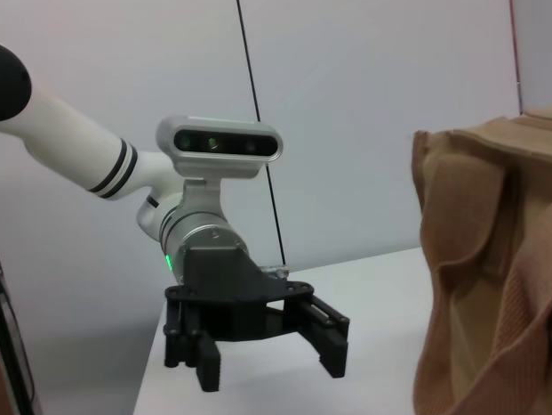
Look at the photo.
Work out how far the bag near (x=498, y=272) is from the camera's viewpoint. Roughly is fine. Reply in plain English.
The depth at the bag near (x=498, y=272) is 0.29 meters.
Is the camera more than 0.64 meters away from the spot at pixel (x=389, y=216)? (Y/N)
Y
Say whether the spot at pixel (x=143, y=386) is located less than 1.3 meters from the camera that shot this. (Y/N)
Y
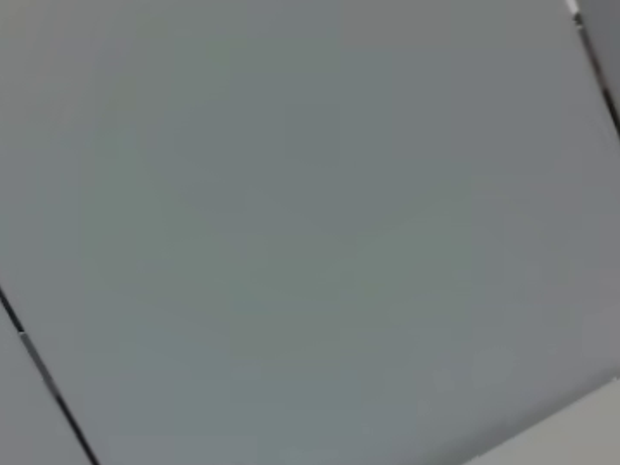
Work out how far the spot at pixel (x=88, y=389) is from the camera's viewpoint. Roughly is fine. Reply in plain English.
The depth at the spot at pixel (x=88, y=389) is 0.66 meters.
Is the camera more than 1.1 meters away from the spot at pixel (x=465, y=25)? (Y/N)
N
Say whether the spot at pixel (x=227, y=287) is located less than 1.4 meters from the camera that shot this. (Y/N)
Y
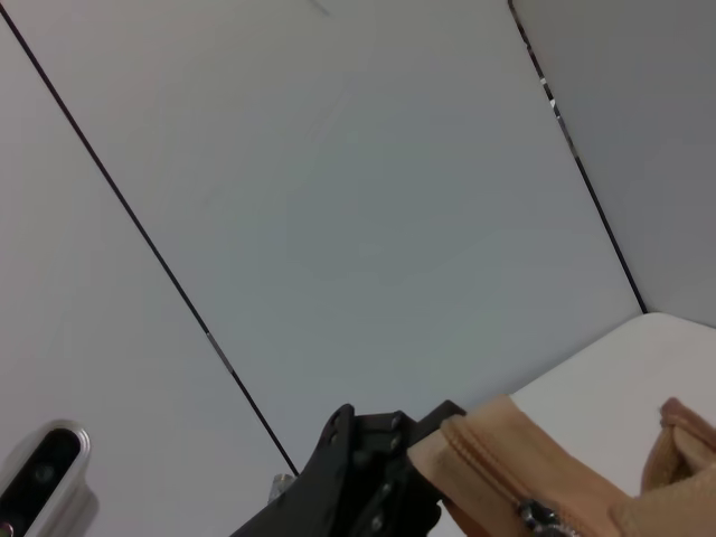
Work out how far the spot at pixel (x=208, y=305) is from the camera's viewpoint. Roughly is fine. Reply in plain English.
The depth at the spot at pixel (x=208, y=305) is 0.65 meters.
Is the camera more than 0.89 meters away from the spot at pixel (x=301, y=142)? (Y/N)
N
Say whether the spot at pixel (x=580, y=83) is located less than 0.4 meters from the camera that shot this. (Y/N)
N
